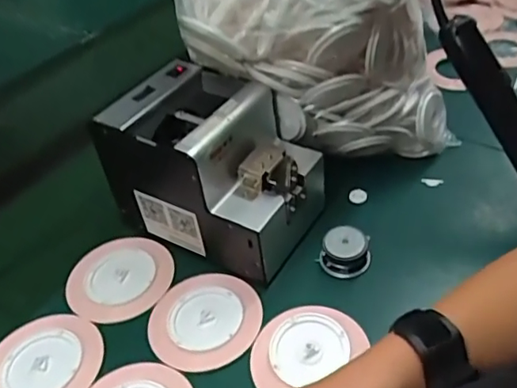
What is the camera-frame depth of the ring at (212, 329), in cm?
49.8
